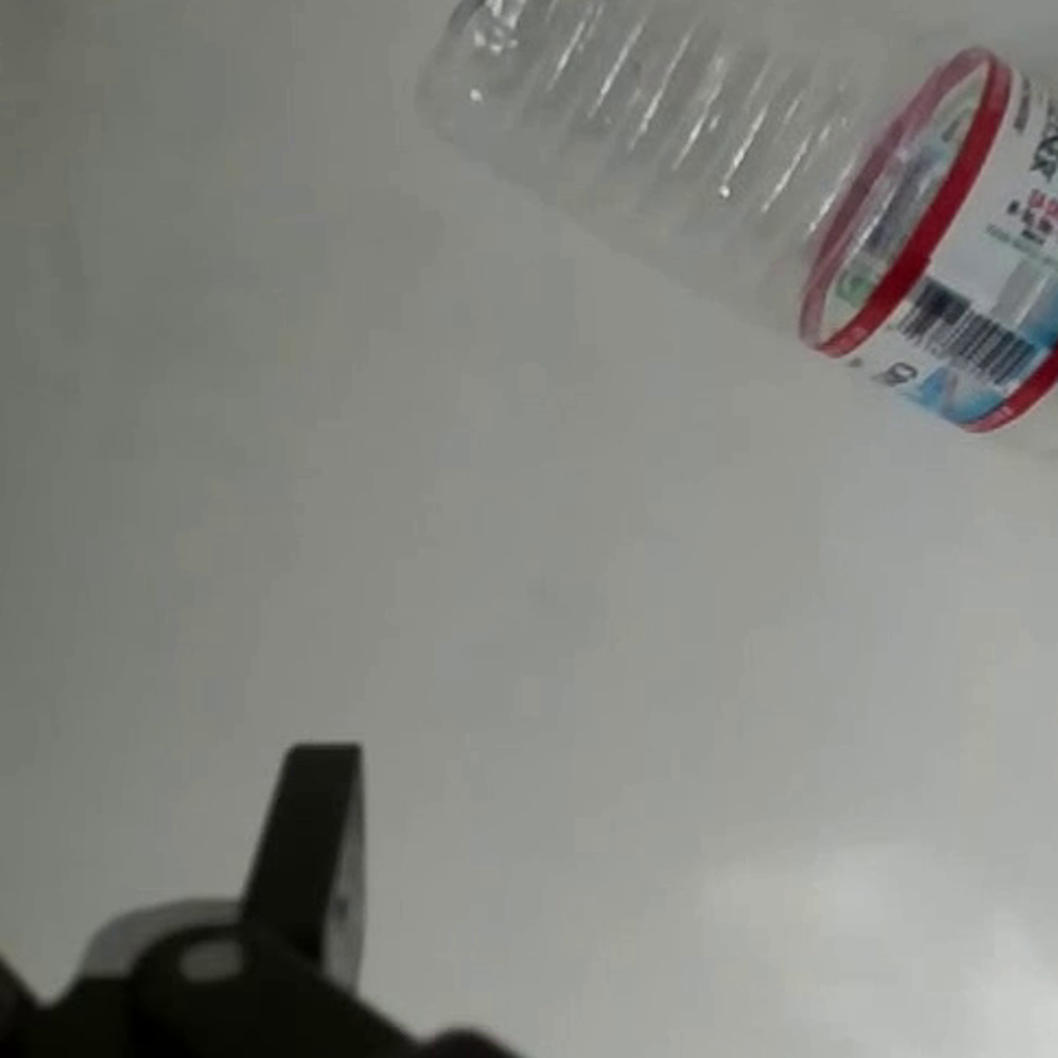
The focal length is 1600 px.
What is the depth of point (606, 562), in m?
0.392
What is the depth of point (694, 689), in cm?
40.3
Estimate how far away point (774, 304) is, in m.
0.369
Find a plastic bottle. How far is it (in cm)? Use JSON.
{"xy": [794, 147], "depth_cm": 35.7}
